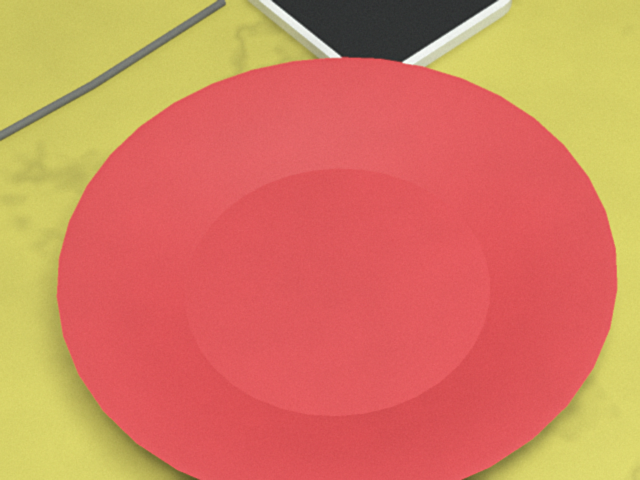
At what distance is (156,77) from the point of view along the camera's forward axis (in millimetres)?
486

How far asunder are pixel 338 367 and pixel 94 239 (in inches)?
3.38

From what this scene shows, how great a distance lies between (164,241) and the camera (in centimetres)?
42.9

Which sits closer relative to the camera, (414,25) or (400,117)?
(400,117)

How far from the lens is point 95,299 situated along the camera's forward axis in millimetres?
406

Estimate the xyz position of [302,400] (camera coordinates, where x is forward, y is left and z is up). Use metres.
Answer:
(0.395, 0.005, -0.047)

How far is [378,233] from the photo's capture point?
432 millimetres

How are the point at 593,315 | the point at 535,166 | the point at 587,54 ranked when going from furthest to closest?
the point at 587,54 > the point at 535,166 > the point at 593,315

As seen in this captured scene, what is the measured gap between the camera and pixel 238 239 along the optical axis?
1.421 ft

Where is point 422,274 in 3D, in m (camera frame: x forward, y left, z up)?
(0.421, -0.032, -0.011)

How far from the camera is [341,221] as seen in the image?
436mm

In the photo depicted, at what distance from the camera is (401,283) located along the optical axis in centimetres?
42.0

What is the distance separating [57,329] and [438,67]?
0.538ft

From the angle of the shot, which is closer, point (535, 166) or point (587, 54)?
point (535, 166)

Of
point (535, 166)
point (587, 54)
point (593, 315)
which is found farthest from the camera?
point (587, 54)

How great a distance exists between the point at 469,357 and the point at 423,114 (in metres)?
0.091

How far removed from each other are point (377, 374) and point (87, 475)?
0.290 ft

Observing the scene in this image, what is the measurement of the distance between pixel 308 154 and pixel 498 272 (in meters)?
0.077

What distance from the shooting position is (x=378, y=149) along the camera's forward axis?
450 millimetres

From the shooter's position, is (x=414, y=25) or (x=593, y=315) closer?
(x=593, y=315)

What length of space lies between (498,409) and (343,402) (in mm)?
46

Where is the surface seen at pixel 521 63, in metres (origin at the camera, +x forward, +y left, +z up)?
(0.482, -0.071, 0.062)

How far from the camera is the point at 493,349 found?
40.0 cm
